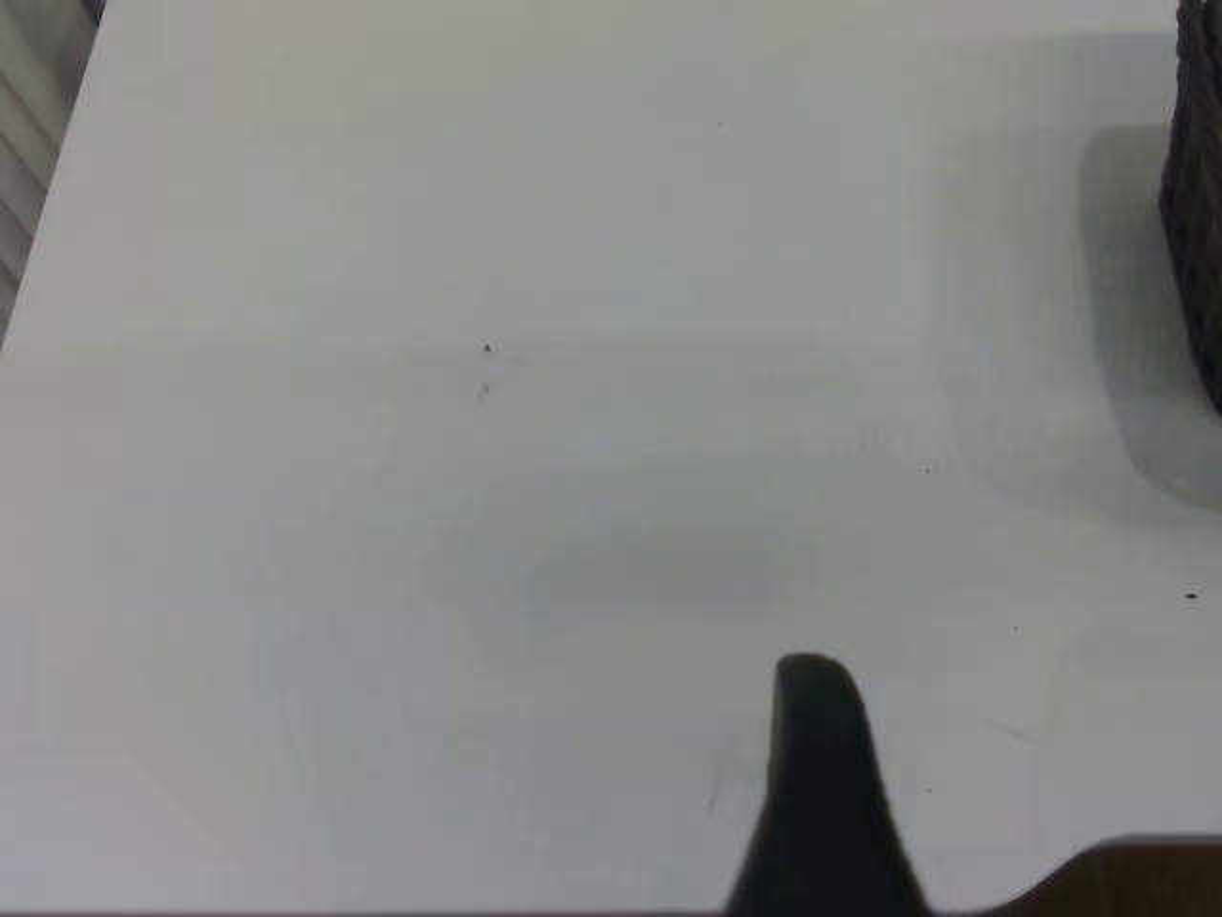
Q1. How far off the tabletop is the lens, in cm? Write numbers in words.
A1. Forty-three centimetres.

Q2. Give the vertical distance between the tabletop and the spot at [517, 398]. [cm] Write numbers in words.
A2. Zero centimetres.

